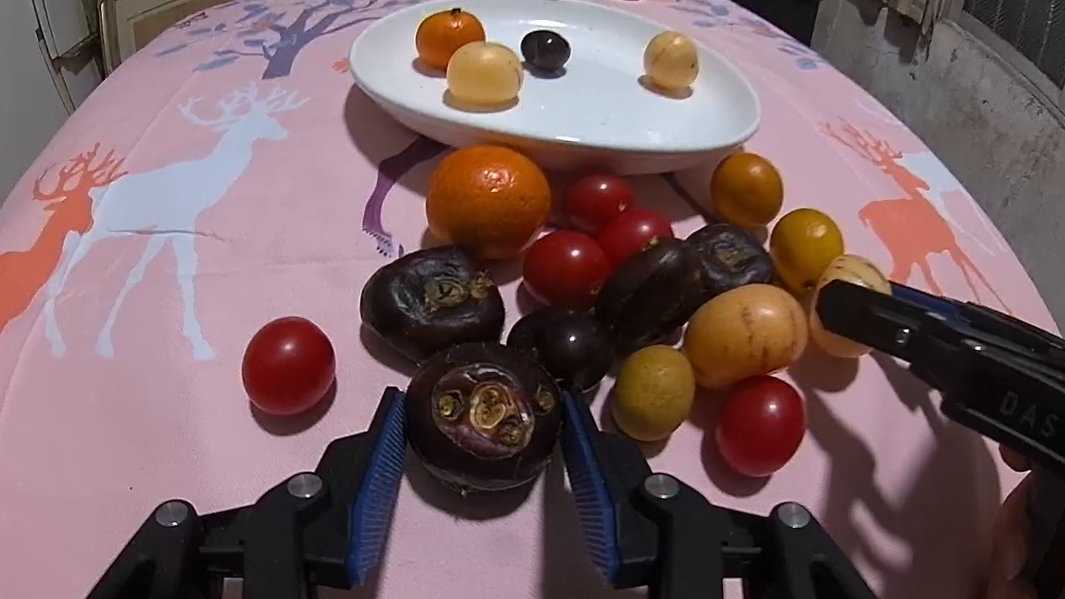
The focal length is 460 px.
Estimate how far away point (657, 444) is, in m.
0.131
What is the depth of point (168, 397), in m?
0.132
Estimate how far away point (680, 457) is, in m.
0.128
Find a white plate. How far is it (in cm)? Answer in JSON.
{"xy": [589, 116], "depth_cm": 24.5}
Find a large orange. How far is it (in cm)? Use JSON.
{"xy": [486, 196], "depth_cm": 15.5}
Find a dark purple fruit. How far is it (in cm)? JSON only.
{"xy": [572, 347], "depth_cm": 12.9}
